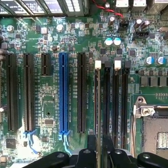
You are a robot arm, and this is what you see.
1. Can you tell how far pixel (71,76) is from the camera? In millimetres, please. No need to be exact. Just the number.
189
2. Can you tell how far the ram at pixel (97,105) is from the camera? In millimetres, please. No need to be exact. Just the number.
182
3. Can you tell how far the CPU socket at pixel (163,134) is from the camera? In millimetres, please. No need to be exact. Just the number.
180
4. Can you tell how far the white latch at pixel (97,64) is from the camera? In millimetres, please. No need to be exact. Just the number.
167
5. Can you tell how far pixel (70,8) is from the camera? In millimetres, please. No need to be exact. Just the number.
167
